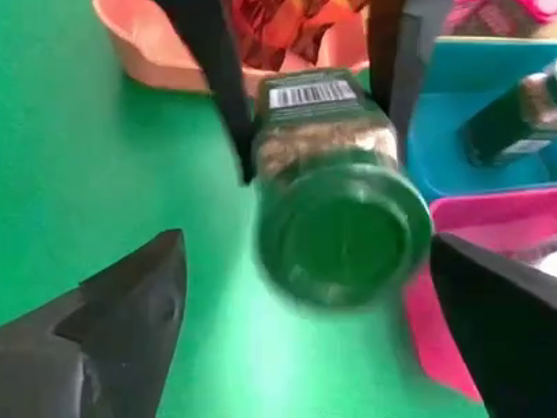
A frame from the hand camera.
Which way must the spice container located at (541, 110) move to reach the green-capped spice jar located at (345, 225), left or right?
left

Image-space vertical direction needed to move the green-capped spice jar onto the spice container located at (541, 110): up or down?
up

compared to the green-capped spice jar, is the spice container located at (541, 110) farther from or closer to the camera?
farther

